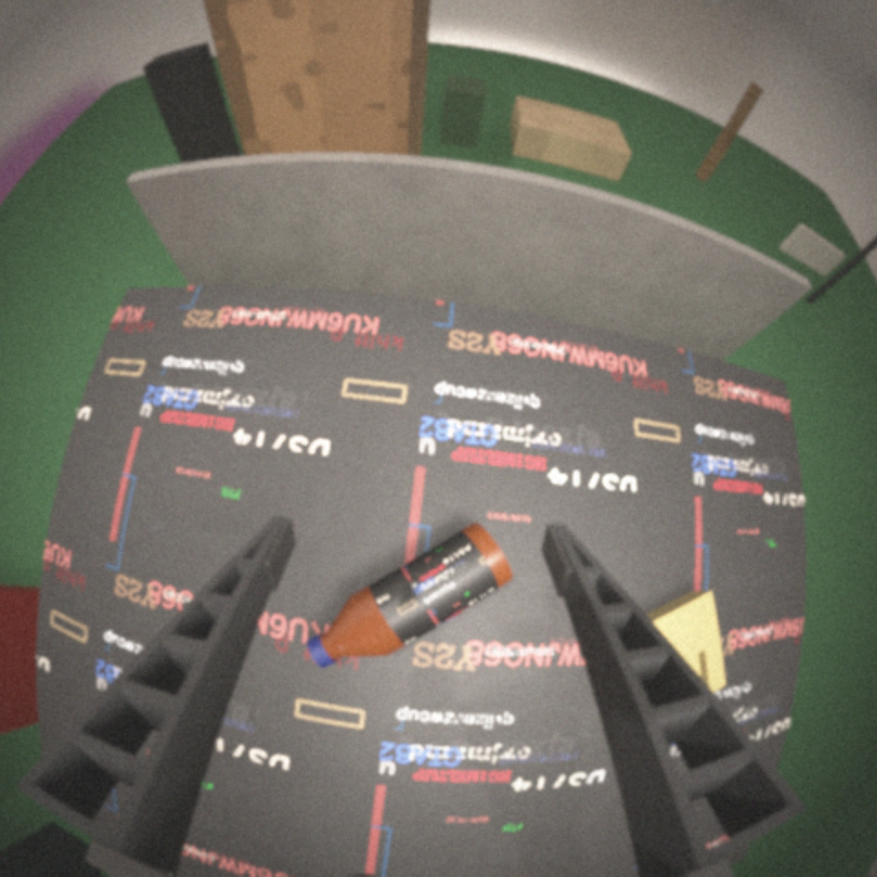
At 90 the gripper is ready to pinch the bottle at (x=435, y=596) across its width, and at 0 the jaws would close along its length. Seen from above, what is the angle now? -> 33 degrees
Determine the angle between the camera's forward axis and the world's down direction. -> 19 degrees
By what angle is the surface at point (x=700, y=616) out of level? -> 0 degrees
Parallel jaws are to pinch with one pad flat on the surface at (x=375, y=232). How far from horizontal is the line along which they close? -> 0 degrees
